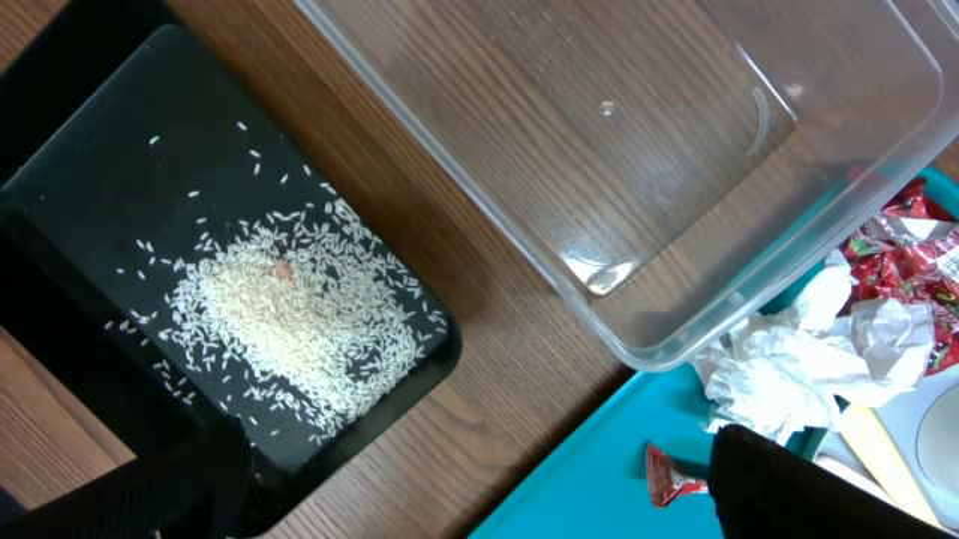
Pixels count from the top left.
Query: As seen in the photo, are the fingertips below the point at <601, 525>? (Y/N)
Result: N
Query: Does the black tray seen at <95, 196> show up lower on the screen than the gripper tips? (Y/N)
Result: N
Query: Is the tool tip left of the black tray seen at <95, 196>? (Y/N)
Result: N
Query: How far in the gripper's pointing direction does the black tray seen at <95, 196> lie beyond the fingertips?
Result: around 20.9 centimeters
